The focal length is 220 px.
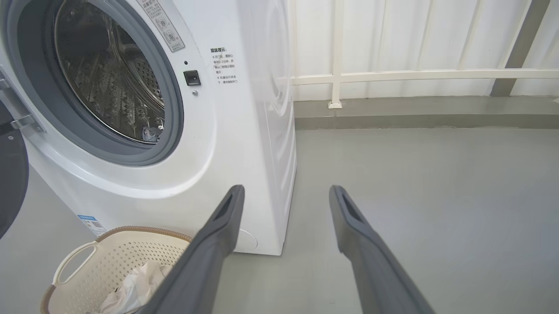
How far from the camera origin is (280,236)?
524 millimetres

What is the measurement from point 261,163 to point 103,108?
1.786ft

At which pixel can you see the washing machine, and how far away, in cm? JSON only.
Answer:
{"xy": [226, 144], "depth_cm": 36.1}

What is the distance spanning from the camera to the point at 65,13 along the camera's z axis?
0.391 m

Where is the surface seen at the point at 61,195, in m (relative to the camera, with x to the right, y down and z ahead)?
(-0.566, 0.101, 0.534)

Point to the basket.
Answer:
(74, 257)

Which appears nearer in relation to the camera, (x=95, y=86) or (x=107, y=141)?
(x=107, y=141)

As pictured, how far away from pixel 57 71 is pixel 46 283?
0.597 metres

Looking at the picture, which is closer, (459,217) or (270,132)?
(270,132)

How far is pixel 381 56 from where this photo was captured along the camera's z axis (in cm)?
101.3

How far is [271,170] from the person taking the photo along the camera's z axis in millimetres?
422

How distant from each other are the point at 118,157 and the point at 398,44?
117.6 centimetres

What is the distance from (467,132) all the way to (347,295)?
3.033ft

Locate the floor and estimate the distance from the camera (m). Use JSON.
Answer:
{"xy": [436, 196], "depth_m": 0.657}

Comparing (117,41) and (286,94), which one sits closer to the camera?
(286,94)

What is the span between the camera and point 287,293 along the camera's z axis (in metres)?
0.484

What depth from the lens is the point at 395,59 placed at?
1.023 metres

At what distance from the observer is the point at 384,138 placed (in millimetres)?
960

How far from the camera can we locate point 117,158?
452 mm

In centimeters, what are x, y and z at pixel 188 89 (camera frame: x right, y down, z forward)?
(-14.1, -10.6, 33.6)
